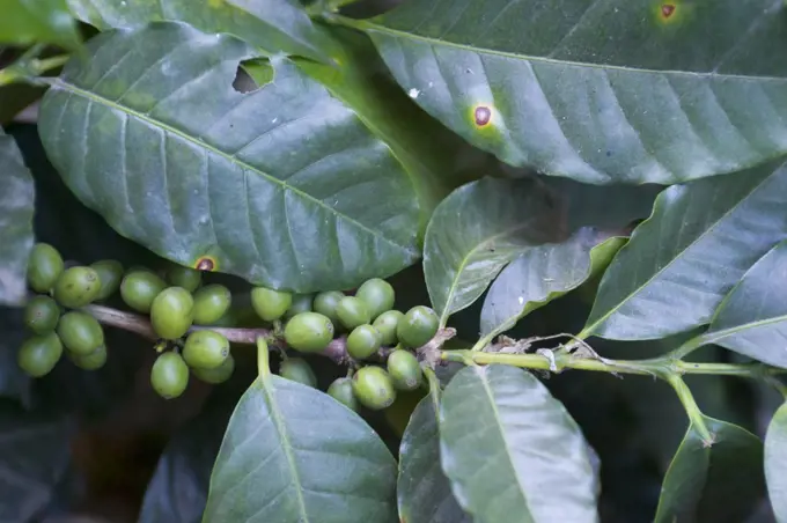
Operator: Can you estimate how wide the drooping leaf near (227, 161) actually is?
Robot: Something like 0.06 m.
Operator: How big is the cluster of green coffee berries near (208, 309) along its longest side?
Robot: 0.11 m or so.
